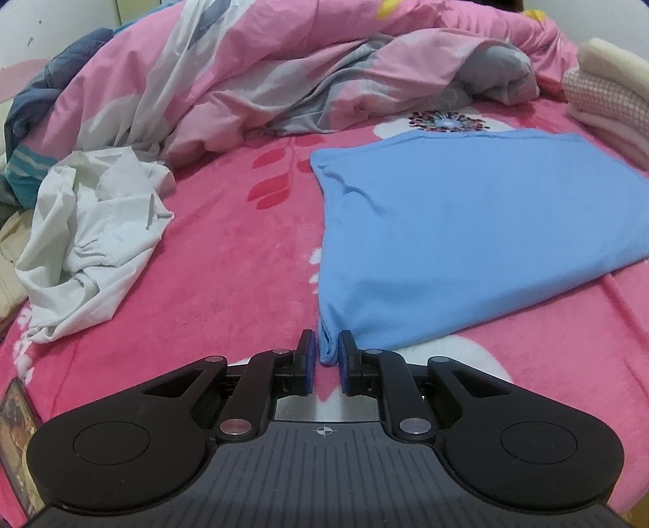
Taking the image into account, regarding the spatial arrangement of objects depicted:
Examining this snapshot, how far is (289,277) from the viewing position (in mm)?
206

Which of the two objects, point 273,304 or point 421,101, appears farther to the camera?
point 421,101

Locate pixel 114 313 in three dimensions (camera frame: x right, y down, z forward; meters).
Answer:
(-0.173, 0.040, 0.203)

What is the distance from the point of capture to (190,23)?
0.302 meters

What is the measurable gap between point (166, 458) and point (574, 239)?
281mm

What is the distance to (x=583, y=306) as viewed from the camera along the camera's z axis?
0.146 m

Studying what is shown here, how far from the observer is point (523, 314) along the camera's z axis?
154 millimetres

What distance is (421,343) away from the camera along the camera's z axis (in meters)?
0.154

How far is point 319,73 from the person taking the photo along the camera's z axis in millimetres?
419

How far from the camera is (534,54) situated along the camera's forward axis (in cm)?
50.3

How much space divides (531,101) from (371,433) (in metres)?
0.816

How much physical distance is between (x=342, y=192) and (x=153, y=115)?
0.309m

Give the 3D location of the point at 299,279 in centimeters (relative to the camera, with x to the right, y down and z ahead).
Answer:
(-1.7, 0.9, 20.4)

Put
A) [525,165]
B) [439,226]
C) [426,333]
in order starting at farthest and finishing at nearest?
1. [525,165]
2. [439,226]
3. [426,333]

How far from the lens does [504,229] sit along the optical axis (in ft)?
0.684

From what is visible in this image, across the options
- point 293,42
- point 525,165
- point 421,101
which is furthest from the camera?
point 421,101

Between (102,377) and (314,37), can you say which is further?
(314,37)

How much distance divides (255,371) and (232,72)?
43.9cm

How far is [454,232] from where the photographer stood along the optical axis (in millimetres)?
215

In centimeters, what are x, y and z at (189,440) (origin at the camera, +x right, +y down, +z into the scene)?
(-3.0, 3.9, 5.5)

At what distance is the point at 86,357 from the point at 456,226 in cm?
30.6

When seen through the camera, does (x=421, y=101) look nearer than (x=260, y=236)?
No

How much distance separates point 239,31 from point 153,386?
0.458m
